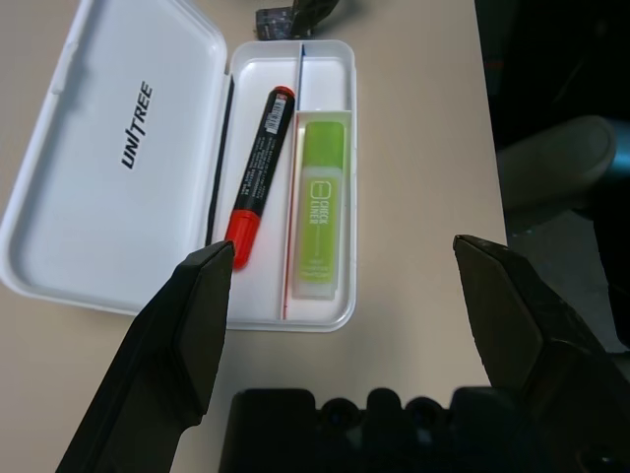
What's the camera depth reading for point 585,433? -> roughly 2.6 inches
What's the camera depth reading for point 423,297? -> roughly 8.4 inches
What's the camera depth reading for point 68,228? -> roughly 6.6 inches
What's the camera depth reading for point 255,239? -> roughly 8.9 inches
